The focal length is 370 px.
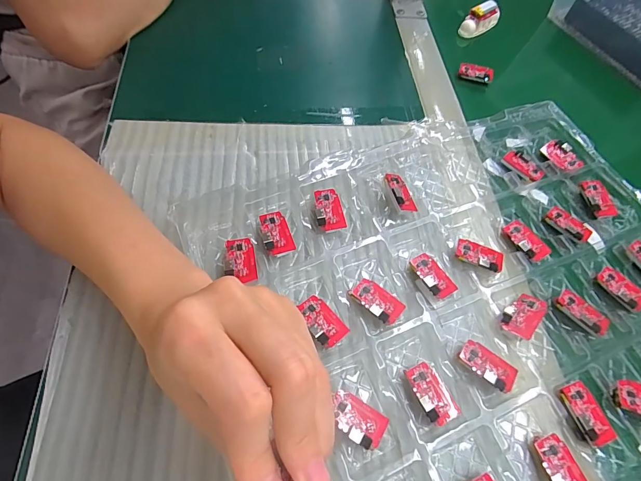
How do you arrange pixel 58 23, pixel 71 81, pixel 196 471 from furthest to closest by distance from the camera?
pixel 71 81 > pixel 58 23 > pixel 196 471

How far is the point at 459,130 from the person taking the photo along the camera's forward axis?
33.4 cm

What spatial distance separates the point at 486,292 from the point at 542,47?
1.464 feet

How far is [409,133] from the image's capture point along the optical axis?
0.323m

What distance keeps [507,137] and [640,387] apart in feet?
0.750

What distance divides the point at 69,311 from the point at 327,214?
191 mm

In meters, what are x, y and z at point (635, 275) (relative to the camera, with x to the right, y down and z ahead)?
(0.255, 0.028, 0.298)

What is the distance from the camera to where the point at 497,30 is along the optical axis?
63.3 cm

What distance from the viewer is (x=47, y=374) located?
229 mm

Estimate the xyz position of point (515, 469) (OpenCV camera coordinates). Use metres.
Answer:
(0.116, 0.137, 0.220)

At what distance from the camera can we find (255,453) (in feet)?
0.391

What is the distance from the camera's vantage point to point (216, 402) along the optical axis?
11.6 cm

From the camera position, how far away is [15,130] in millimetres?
250

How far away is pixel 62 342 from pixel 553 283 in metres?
0.355

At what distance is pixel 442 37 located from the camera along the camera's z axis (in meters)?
0.646

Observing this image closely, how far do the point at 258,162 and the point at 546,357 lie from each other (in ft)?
0.878

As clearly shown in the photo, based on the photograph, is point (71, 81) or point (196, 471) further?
point (71, 81)

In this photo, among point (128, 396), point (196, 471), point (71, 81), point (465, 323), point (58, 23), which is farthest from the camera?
point (71, 81)

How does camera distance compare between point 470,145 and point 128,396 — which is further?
point 470,145

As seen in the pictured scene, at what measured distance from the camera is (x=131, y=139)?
1.060ft

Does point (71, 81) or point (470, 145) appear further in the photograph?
point (71, 81)

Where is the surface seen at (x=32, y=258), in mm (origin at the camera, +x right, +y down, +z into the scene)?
(-817, 52, 1045)

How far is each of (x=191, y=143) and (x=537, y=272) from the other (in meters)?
0.298
